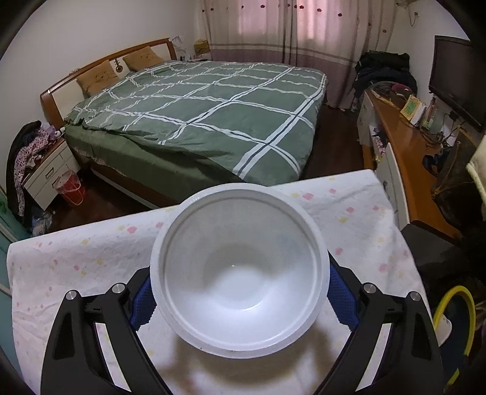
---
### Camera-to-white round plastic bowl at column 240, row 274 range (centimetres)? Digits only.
10.6

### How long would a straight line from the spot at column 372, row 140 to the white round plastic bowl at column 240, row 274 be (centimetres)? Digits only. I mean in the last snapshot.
137.0

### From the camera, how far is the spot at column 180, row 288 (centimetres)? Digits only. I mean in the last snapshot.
8.7

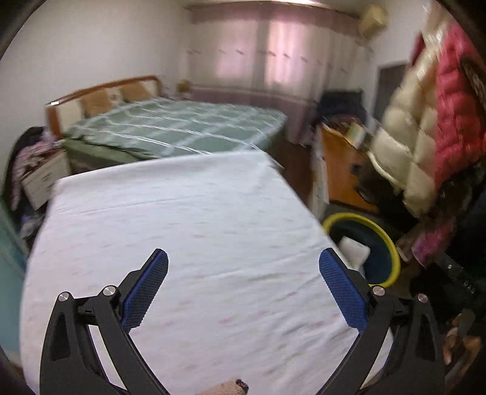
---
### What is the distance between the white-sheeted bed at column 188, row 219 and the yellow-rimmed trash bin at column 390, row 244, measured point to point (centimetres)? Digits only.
51.1

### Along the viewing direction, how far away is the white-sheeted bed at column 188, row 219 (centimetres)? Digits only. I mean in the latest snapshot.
33.3

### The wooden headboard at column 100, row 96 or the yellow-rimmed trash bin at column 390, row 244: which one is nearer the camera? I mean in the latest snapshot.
yellow-rimmed trash bin

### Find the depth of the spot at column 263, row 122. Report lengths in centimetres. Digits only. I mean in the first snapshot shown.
67.3

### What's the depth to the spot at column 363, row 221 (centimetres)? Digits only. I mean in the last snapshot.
44.7

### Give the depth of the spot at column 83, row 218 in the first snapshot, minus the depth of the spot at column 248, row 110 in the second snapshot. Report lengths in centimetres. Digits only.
-96.2

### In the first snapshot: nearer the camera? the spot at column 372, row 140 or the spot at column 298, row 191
spot at column 298, row 191

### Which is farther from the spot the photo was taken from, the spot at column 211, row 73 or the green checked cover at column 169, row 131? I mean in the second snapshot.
spot at column 211, row 73

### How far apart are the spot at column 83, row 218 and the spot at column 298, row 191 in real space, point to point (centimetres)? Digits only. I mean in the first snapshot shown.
159.4

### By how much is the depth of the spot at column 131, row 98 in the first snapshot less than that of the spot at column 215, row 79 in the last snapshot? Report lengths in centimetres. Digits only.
169.5

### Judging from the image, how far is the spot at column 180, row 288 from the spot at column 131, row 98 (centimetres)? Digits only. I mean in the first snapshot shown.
155.2

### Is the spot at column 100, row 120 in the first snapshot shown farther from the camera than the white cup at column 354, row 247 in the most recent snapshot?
Yes.

